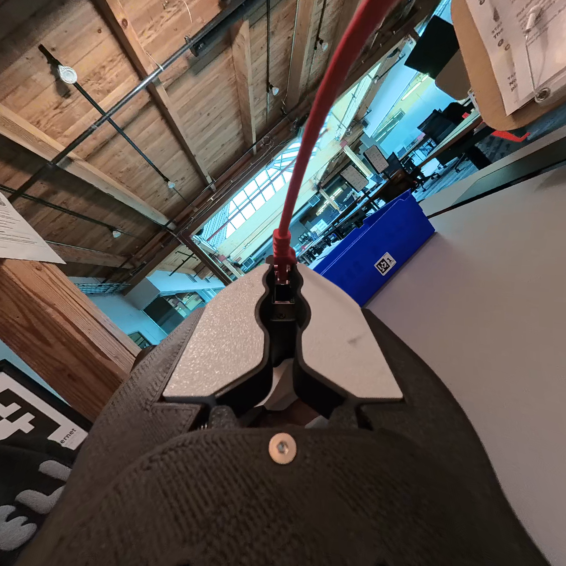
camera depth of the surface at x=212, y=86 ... 11 feet.
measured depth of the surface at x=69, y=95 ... 7 feet.
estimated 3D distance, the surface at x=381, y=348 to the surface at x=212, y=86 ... 15 feet.
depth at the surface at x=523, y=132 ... 9 feet.
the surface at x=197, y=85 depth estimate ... 11 feet.
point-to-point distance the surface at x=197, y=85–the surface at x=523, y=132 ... 13 feet.
